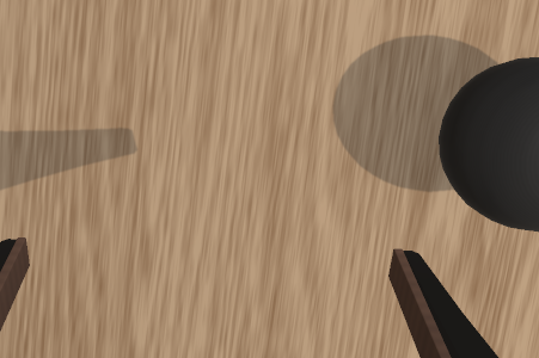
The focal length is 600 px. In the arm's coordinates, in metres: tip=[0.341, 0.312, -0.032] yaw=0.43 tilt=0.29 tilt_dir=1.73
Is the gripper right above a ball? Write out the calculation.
Ball: at (518, 143)
Going straight down, the gripper lands at: (193, 175)
Offset right in the image ≈ 0.070 m
Offset up in the image ≈ 0.018 m
Image right, in the arm's axes = (cos(yaw), sin(yaw)) = (cos(0.43), sin(0.43)) = (0.909, 0.417)
Image up, in the arm's axes = (-sin(yaw), cos(yaw)) = (-0.417, 0.909)
Move = offset right * image right + offset up * image up = 0.070 * (0.909, 0.417) + 0.018 * (-0.417, 0.909) = (0.056, 0.046) m
Target = tip + move = (0.341, 0.312) + (0.056, 0.046) = (0.397, 0.358) m
Distance to move = sqrt(0.056^2 + 0.046^2) = 0.072 m
Lined up (within 0.02 m)? 0.072 >= 0.02, so no
